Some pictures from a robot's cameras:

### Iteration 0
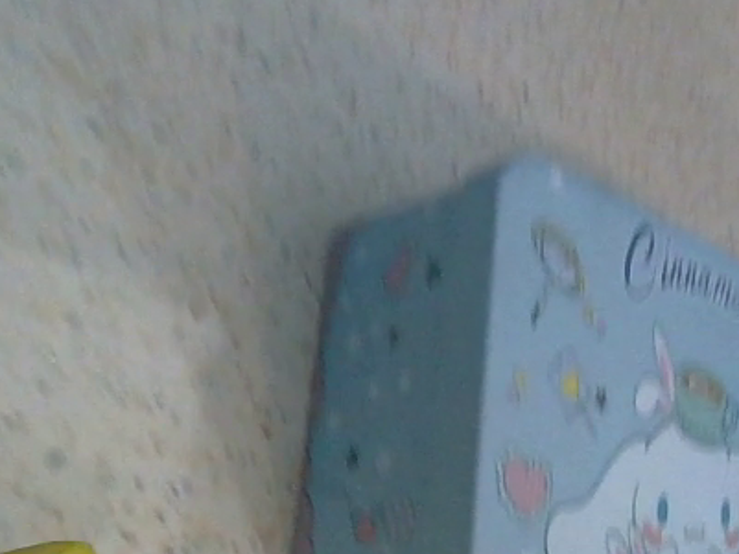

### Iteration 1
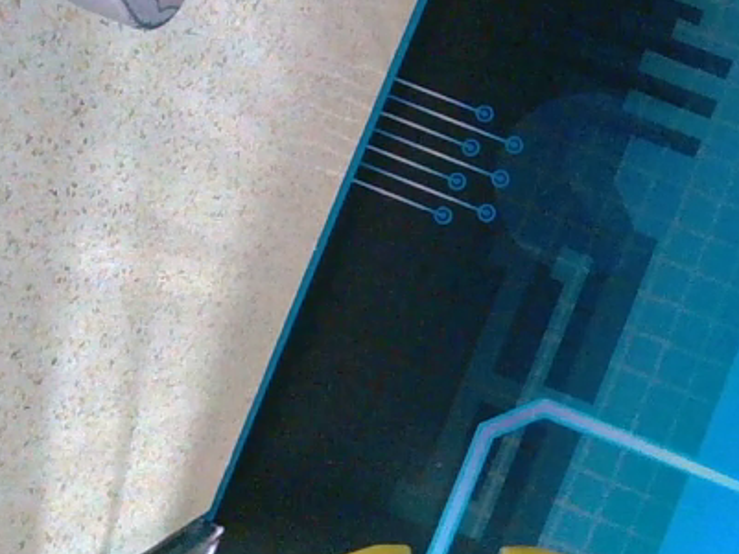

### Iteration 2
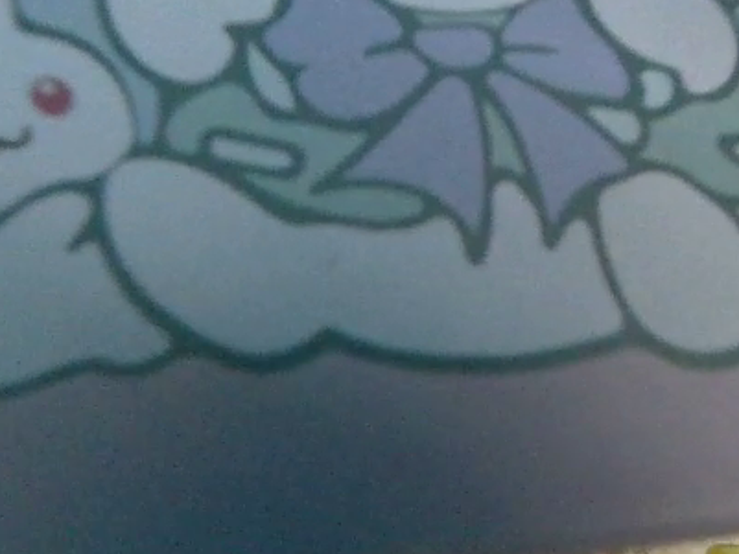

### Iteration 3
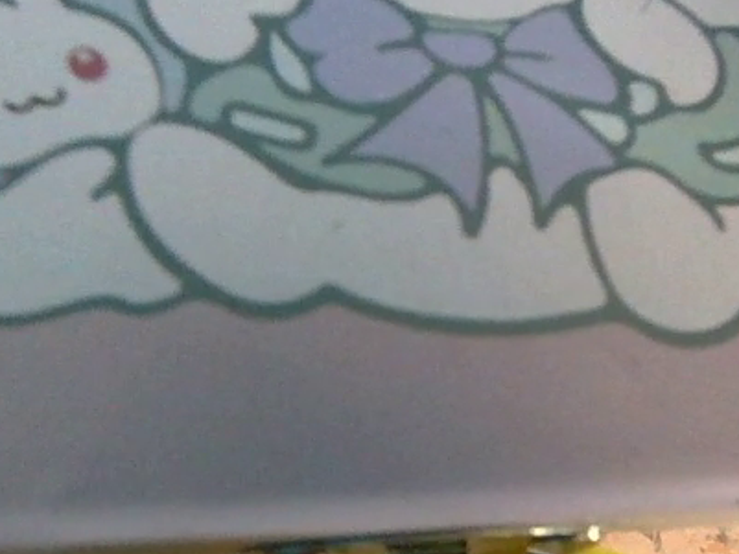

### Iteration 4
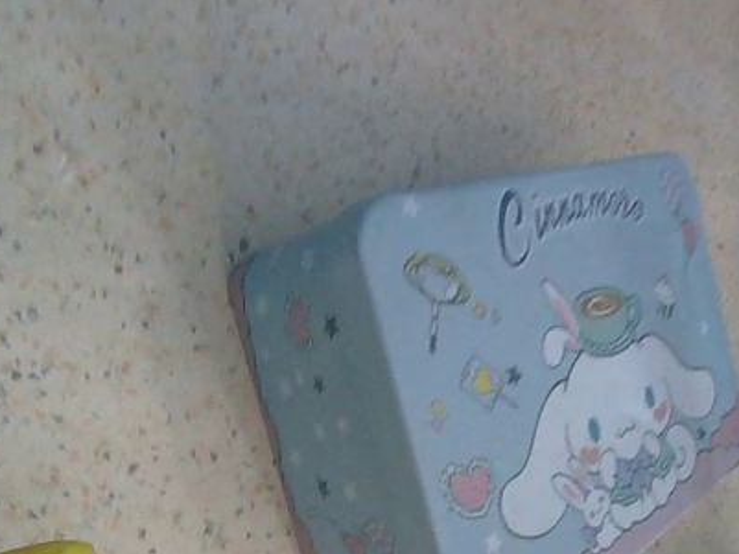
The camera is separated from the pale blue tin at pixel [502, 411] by 19.4cm.
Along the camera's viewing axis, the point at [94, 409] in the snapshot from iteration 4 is 20.6cm out.
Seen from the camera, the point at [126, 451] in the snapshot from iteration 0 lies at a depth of 18.2cm.
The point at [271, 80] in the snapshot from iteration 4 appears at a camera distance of 26.0cm.
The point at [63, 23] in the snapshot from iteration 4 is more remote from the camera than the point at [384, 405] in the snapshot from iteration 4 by 4.0cm.
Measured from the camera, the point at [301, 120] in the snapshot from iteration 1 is 49.6cm away.
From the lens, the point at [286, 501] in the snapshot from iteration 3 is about 3.5cm away.
